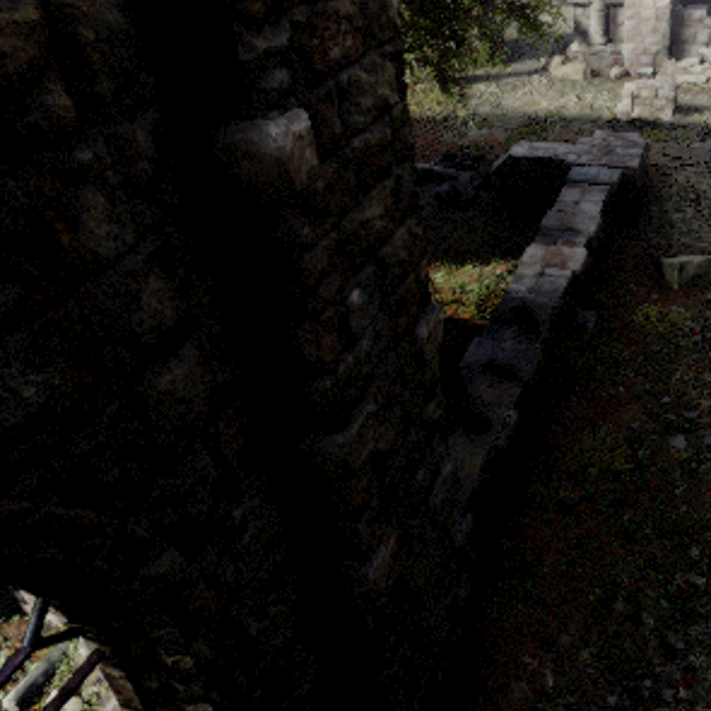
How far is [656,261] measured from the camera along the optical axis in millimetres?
11704

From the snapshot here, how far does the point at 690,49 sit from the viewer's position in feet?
65.5

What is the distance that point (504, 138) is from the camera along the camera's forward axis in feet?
58.7

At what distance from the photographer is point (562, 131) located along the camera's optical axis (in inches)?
700

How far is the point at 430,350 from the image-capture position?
4.87 meters

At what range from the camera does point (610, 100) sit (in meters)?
19.3

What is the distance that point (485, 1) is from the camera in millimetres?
9959

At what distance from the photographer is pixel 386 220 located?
4.17 metres

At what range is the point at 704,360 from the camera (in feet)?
31.5

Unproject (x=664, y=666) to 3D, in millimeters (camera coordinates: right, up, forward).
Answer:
(2626, -2604, 6419)
